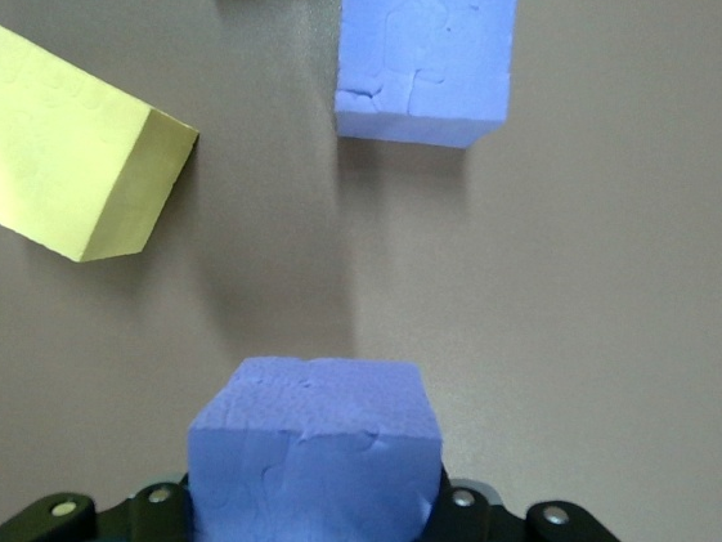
(1) At what distance from the camera does the purple block located at [314, 461] appear?
Solution: 109 millimetres
(2) The surface at [413, 122] or the surface at [555, 428]: which one is farther away from the camera?
Solution: The surface at [555, 428]
(3) Tell me if the surface at [640, 416] is beyond 100 millimetres from the camera. Answer yes or no.
Solution: Yes
(4) Tell me how far into the scene the surface at [480, 453] sits, measured from the camera.
Solution: 255 millimetres
(5) Depth to the surface at [202, 316], please.
Solution: 242 millimetres
(6) Find the distance between the surface at [699, 85] and the camera.
Solution: 242 millimetres
(7) What's the z-distance of the surface at [579, 389] from the camera?
Solution: 254 millimetres
